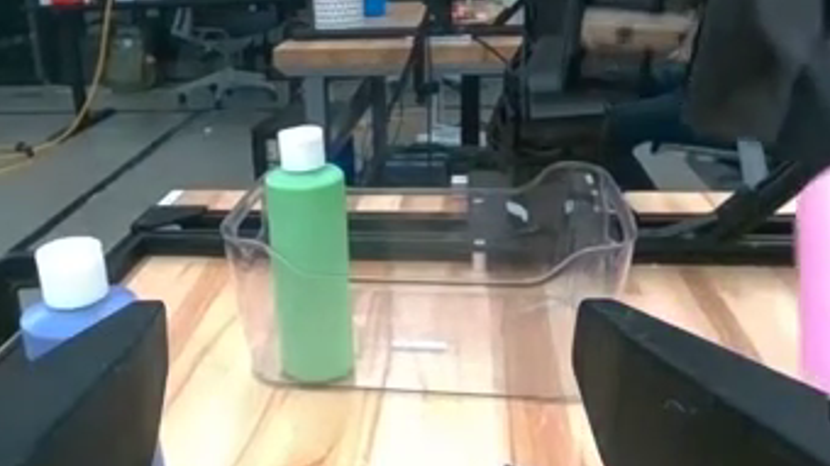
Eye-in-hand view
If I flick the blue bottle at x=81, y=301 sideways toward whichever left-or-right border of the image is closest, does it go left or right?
left
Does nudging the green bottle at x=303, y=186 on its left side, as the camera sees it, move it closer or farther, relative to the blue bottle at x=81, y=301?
farther
